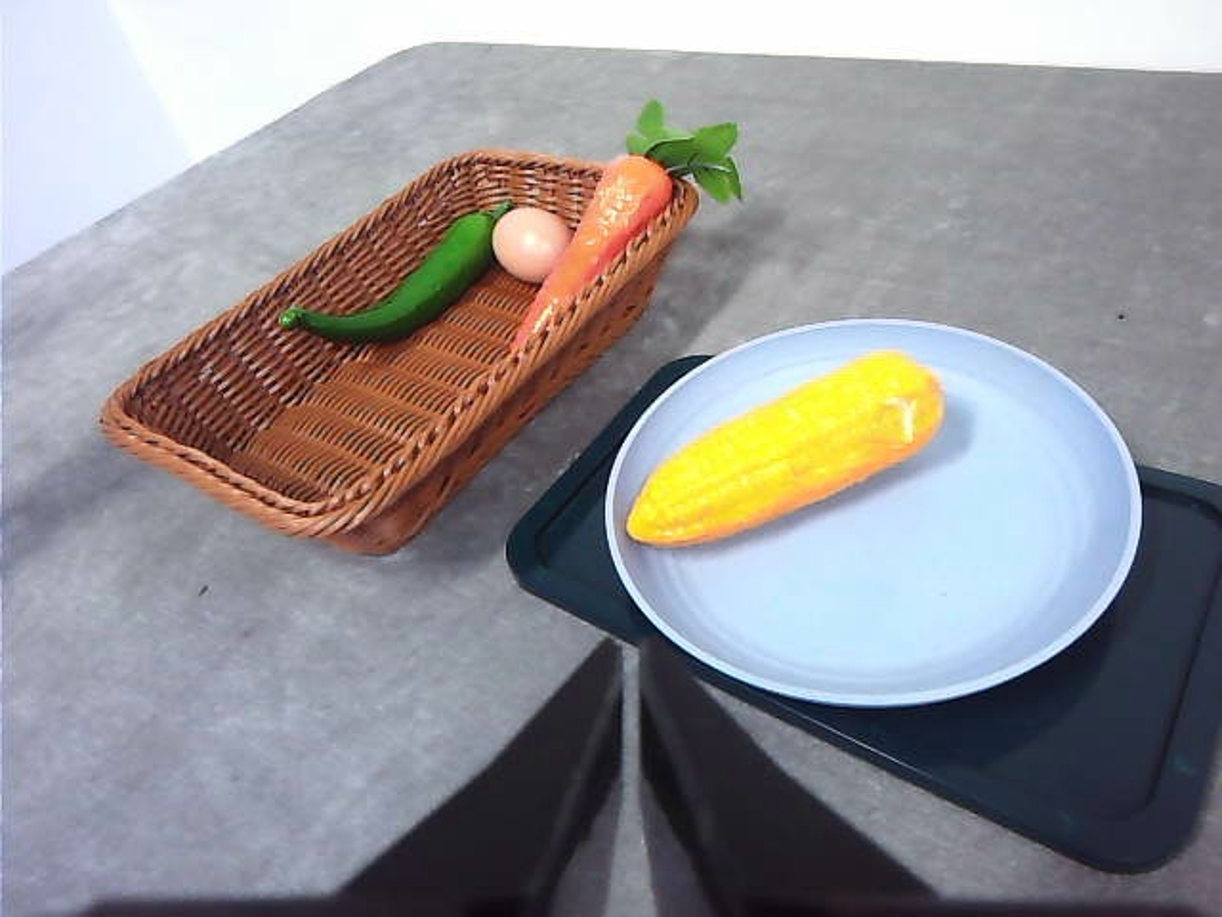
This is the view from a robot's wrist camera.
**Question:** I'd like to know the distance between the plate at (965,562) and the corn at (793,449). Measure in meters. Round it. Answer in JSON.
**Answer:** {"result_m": 0.08}

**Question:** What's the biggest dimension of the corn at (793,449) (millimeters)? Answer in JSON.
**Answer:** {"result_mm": 135}

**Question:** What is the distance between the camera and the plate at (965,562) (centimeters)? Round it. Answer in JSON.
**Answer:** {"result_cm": 33}

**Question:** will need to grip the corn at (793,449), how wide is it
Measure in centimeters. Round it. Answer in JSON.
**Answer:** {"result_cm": 4}

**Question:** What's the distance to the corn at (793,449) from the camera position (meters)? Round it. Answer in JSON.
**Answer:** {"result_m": 0.33}

